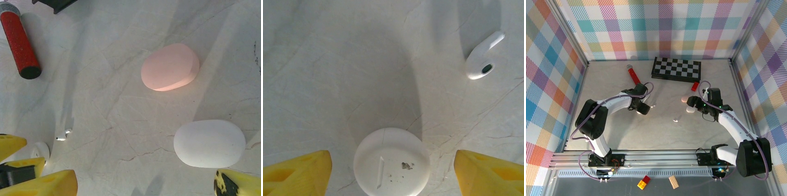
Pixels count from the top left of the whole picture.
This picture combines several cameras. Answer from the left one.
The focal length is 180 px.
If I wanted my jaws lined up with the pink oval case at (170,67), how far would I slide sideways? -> right by 2.6 cm
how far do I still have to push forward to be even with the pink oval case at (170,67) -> 10.8 cm
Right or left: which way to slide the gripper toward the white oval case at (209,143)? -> right
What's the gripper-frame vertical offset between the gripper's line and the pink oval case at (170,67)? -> up by 3.3 cm
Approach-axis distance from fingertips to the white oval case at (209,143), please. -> 5.5 cm
